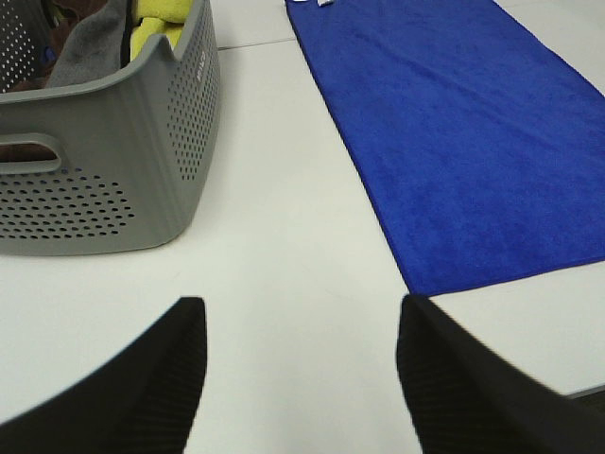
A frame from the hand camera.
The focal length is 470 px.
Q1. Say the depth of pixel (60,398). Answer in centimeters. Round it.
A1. 7

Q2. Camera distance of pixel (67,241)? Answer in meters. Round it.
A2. 0.43

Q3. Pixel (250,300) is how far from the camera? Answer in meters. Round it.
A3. 0.41

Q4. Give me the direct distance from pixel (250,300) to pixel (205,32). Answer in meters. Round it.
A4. 0.28

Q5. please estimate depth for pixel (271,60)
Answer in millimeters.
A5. 672

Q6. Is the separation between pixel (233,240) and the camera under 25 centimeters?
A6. nope

